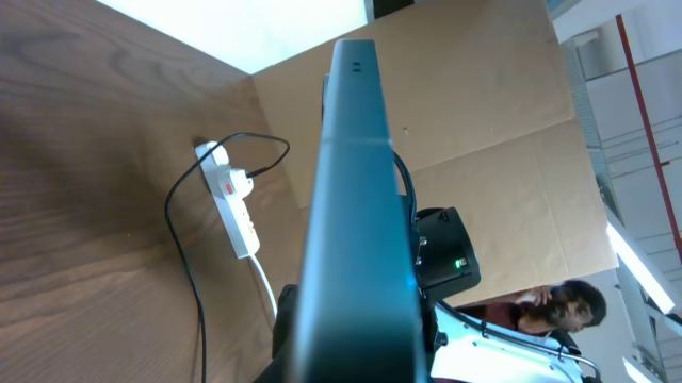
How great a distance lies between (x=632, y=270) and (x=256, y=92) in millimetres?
3360

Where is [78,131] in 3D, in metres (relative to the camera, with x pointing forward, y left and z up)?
(0.365, 0.283, 0.065)

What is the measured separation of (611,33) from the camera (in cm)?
297.9

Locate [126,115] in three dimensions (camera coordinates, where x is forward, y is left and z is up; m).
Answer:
(0.444, 0.282, 0.100)

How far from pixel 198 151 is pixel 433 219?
1.436 ft

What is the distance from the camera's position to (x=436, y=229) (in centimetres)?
28.3

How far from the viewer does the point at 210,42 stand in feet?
2.32

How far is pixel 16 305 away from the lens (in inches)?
10.33

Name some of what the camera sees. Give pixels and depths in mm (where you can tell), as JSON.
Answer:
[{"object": "person", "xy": [554, 309]}, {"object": "socket", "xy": [236, 209], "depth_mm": 597}]

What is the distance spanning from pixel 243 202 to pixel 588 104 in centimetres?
347.4

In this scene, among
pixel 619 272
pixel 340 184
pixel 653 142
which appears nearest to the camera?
pixel 340 184

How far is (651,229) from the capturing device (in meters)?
3.01

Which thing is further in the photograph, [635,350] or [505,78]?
[635,350]

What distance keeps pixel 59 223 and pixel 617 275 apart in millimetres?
4415

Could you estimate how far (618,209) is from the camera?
10.007 ft

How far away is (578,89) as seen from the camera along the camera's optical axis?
10.100 feet

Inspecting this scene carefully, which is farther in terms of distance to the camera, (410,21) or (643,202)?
(643,202)

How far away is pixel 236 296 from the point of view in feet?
1.83
